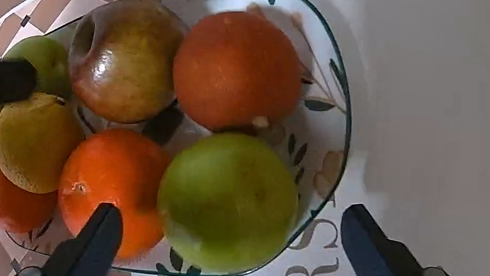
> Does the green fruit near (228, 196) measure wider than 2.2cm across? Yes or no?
yes
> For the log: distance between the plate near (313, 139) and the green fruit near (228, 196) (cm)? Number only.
5.6
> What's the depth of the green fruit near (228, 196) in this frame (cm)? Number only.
10.5
